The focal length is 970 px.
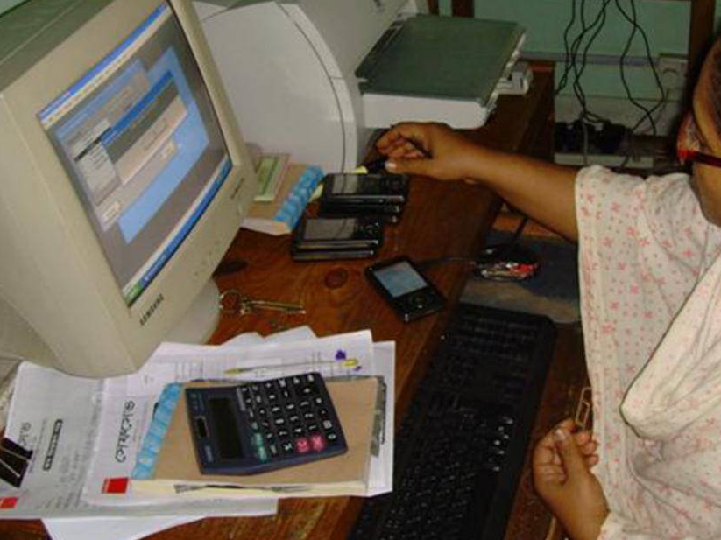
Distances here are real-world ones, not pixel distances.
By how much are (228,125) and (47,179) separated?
364 mm

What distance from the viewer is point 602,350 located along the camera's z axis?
4.21 ft

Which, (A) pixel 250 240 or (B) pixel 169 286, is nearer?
(B) pixel 169 286

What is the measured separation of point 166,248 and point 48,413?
0.74 ft

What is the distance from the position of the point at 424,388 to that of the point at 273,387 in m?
0.27

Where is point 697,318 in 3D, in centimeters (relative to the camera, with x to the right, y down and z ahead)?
(38, 5, 108)

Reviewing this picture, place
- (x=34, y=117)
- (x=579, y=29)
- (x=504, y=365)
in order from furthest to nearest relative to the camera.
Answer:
(x=579, y=29) → (x=504, y=365) → (x=34, y=117)

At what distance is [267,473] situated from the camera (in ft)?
3.20

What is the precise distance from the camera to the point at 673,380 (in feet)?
3.53

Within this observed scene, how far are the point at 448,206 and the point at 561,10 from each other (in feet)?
4.76

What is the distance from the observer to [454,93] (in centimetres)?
145

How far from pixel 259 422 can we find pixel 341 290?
0.92 ft

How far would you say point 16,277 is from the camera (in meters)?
0.96

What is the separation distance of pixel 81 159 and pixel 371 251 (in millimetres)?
463

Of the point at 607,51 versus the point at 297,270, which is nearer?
the point at 297,270

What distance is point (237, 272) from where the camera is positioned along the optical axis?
1304 mm

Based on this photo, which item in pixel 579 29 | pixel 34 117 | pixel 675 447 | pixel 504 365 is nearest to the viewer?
pixel 34 117

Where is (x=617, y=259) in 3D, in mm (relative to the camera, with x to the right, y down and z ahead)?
(334, -14, 1249)

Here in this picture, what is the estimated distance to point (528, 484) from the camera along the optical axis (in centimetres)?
116

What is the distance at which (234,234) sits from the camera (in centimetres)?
123

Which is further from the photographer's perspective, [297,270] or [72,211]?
[297,270]

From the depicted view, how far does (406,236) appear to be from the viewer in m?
1.33

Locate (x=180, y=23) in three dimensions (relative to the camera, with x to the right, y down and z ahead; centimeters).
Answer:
(-20, -28, 111)
